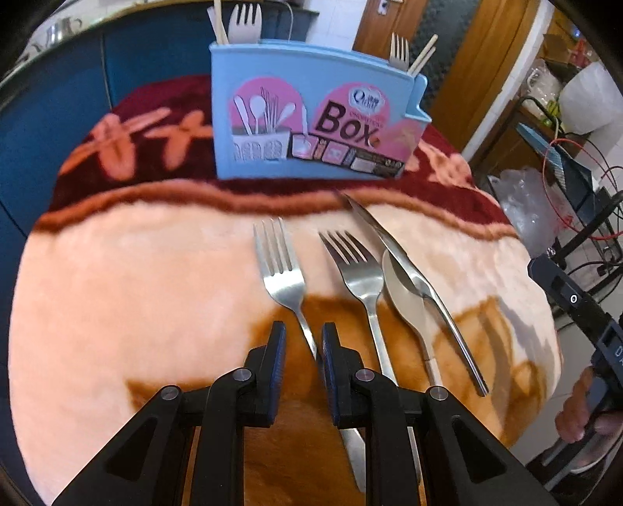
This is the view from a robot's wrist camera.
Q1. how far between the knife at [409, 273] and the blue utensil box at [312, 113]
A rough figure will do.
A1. 5 in.

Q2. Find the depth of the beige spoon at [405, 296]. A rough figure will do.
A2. 6 in.

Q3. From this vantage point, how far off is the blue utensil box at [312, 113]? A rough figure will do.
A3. 6 in.

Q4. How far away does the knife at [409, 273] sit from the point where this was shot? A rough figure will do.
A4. 6 in.

